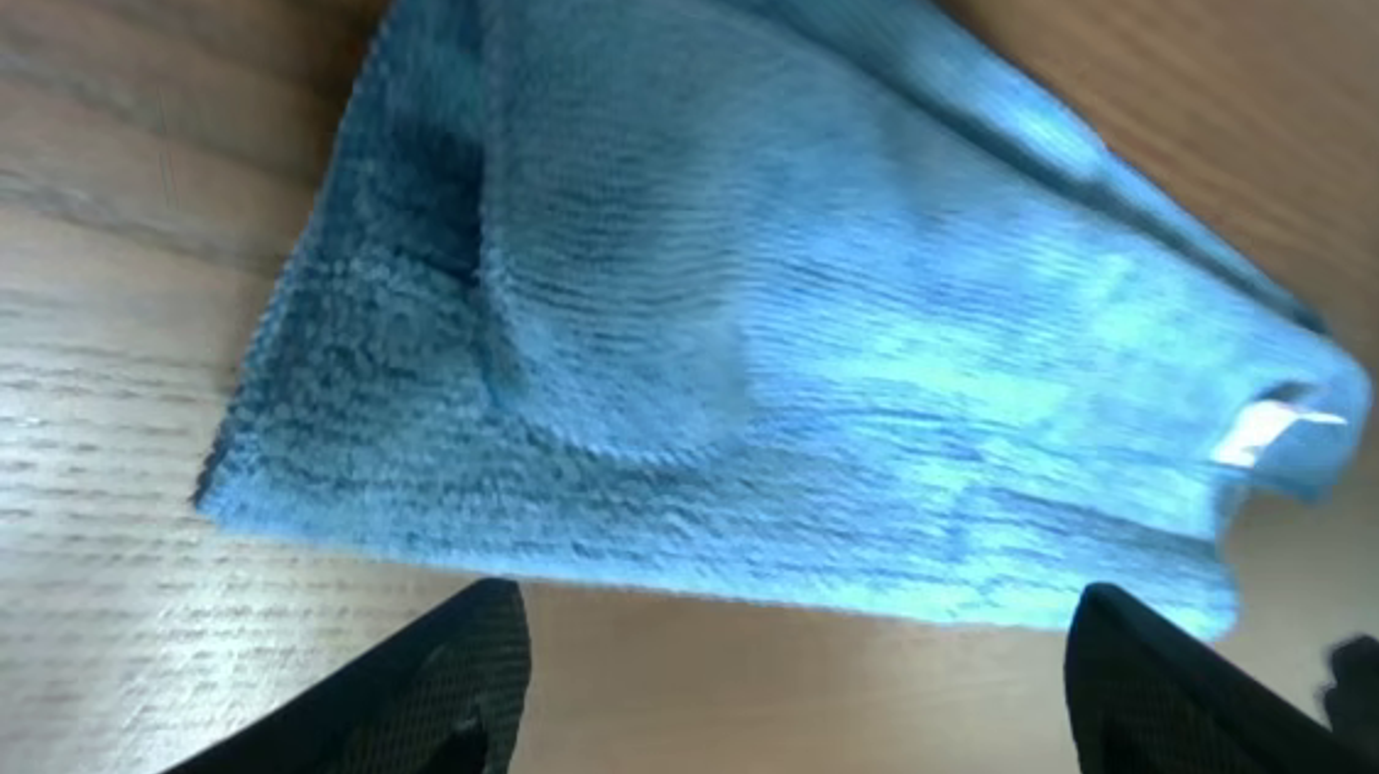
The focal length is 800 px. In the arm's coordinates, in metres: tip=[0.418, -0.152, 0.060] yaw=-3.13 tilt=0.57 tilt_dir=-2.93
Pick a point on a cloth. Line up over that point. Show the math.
Cloth: pixel (748, 322)
Spot straight below the gripper: (634, 458)
Offset right in the picture ~ 0.020 m
Offset up in the picture ~ 0.022 m
Picture right, in the arm's axes = (cos(yaw), sin(yaw)) = (cos(-3.13), sin(-3.13)) = (-1.000, -0.012)
Picture up, in the arm's axes = (-sin(yaw), cos(yaw)) = (0.012, -1.000)
Move = offset right * picture right + offset up * picture up = 0.020 * (-1.000, -0.012) + 0.022 * (0.012, -1.000) = (-0.020, -0.022) m
Goal = tip + move = (0.418, -0.152) + (-0.020, -0.022) = (0.398, -0.174) m
Distance to move = sqrt((-0.020)**2 + (-0.022)**2) = 0.030 m
Lined up to begin with (within 0.02 m)? 0.030 >= 0.02, so no
